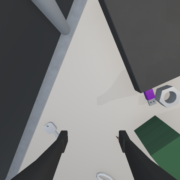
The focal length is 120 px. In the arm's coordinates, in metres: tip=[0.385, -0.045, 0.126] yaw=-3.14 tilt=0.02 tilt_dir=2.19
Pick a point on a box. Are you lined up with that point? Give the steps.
Box: at (163, 37)
Spot straight below the gripper: (92, 112)
Gap right in the image ≈ 0.100 m
Gap up in the image ≈ 0.121 m
Image right, in the arm's axes = (cos(yaw), sin(yaw)) = (cos(-3.14), sin(-3.14)) = (-1.000, -0.002)
Image up, in the arm's axes = (-sin(yaw), cos(yaw)) = (0.002, -1.000)
Move = gap right * image right + gap up * image up = 0.100 * (-1.000, -0.002) + 0.121 * (0.002, -1.000) = (-0.100, -0.121) m
New position = tip + move = (0.385, -0.045) + (-0.100, -0.121) = (0.285, -0.166) m
Distance to move = sqrt((-0.100)^2 + (-0.121)^2) = 0.157 m
Lined up (within 0.02 m)? 0.157 >= 0.02, so no
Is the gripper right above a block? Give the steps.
Block: at (169, 149)
Spot straight below the gripper: (92, 112)
Gap right in the image ≈ 0.102 m
Gap up in the image ≈ -0.029 m
Image right, in the arm's axes = (cos(yaw), sin(yaw)) = (cos(-3.14), sin(-3.14)) = (-1.000, -0.002)
Image up, in the arm's axes = (-sin(yaw), cos(yaw)) = (0.002, -1.000)
Move = gap right * image right + gap up * image up = 0.102 * (-1.000, -0.002) + (-0.029) * (0.002, -1.000) = (-0.102, 0.029) m
New position = tip + move = (0.385, -0.045) + (-0.102, 0.029) = (0.283, -0.016) m
Distance to move = sqrt((-0.102)^2 + 0.029^2) = 0.106 m
Lined up (within 0.02 m)? 0.106 >= 0.02, so no
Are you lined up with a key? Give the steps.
Key: at (51, 129)
Spot straight below the gripper: (92, 112)
Gap right in the image ≈ -0.077 m
Gap up in the image ≈ -0.032 m
Image right, in the arm's axes = (cos(yaw), sin(yaw)) = (cos(-3.14), sin(-3.14)) = (-1.000, -0.002)
Image up, in the arm's axes = (-sin(yaw), cos(yaw)) = (0.002, -1.000)
Move = gap right * image right + gap up * image up = -0.077 * (-1.000, -0.002) + (-0.032) * (0.002, -1.000) = (0.077, 0.032) m
New position = tip + move = (0.385, -0.045) + (0.077, 0.032) = (0.462, -0.013) m
Distance to move = sqrt(0.077^2 + 0.032^2) = 0.083 m
Lined up (within 0.02 m)? 0.083 >= 0.02, so no
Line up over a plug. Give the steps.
Plug: at (150, 97)
Spot straight below the gripper: (92, 112)
Gap right in the image ≈ 0.098 m
Gap up in the image ≈ 0.030 m
Image right, in the arm's axes = (cos(yaw), sin(yaw)) = (cos(-3.14), sin(-3.14)) = (-1.000, -0.002)
Image up, in the arm's axes = (-sin(yaw), cos(yaw)) = (0.002, -1.000)
Move = gap right * image right + gap up * image up = 0.098 * (-1.000, -0.002) + 0.030 * (0.002, -1.000) = (-0.098, -0.030) m
New position = tip + move = (0.385, -0.045) + (-0.098, -0.030) = (0.287, -0.075) m
Distance to move = sqrt((-0.098)^2 + (-0.030)^2) = 0.102 m
Lined up before the move (within 0.02 m)? 0.102 >= 0.02, so no
